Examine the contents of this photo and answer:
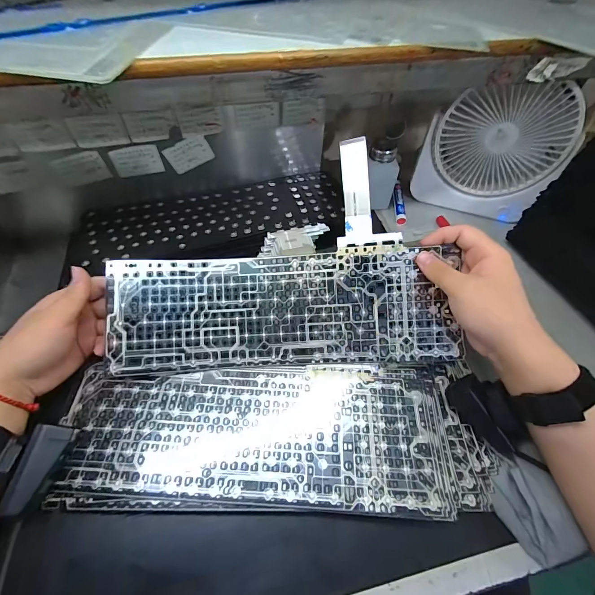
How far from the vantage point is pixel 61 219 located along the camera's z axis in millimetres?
517

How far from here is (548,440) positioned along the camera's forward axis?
263 mm

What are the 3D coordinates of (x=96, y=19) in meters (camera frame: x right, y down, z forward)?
(-0.172, -0.238, 0.264)

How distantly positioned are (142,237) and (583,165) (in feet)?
1.80

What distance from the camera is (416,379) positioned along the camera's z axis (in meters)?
0.33

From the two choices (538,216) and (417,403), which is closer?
(417,403)

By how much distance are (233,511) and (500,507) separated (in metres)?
0.24

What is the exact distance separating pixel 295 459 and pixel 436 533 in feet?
0.46

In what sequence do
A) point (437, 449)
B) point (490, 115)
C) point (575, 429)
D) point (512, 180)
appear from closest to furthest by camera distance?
point (575, 429), point (437, 449), point (490, 115), point (512, 180)

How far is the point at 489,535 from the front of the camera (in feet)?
0.89

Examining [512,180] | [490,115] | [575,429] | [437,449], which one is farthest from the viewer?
[512,180]

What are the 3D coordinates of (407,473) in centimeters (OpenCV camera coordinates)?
(10.0, 16.0, 28.0)

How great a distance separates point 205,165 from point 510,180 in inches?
17.99

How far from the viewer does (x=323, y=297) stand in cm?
33.4

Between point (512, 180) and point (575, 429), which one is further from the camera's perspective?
point (512, 180)

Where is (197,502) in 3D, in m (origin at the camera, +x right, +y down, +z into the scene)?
(-0.086, 0.177, 0.266)

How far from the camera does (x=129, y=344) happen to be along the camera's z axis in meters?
0.32

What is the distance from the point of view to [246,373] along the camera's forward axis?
33.0cm

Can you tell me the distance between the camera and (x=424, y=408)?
12.29 inches

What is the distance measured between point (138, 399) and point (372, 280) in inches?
10.64

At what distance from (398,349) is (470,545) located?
17.7 centimetres

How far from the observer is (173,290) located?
1.094 ft
